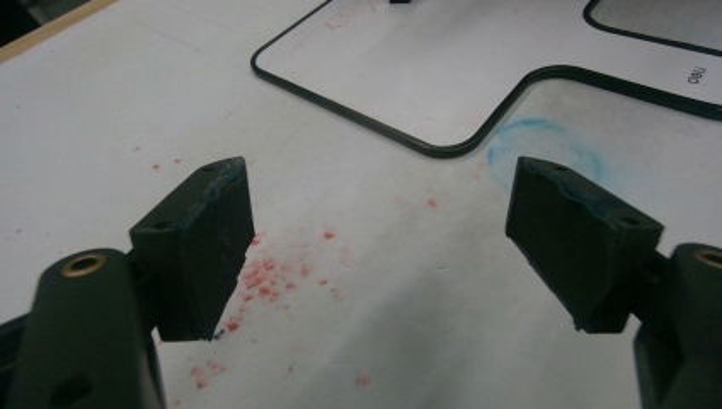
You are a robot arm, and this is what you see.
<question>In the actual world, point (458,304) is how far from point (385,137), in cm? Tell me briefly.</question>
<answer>Estimated: 8.9 cm.</answer>
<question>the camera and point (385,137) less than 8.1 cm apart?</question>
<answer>no</answer>
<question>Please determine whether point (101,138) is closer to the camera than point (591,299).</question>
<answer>no</answer>
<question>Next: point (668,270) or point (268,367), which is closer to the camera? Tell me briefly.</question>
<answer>Point (668,270) is closest.</answer>
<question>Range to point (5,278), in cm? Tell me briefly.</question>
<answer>It's roughly 16.9 cm from the lens.</answer>
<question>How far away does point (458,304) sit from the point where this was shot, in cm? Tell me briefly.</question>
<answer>I'd estimate 13.1 cm.</answer>
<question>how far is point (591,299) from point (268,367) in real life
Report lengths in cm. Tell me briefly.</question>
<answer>About 10.3 cm apart.</answer>
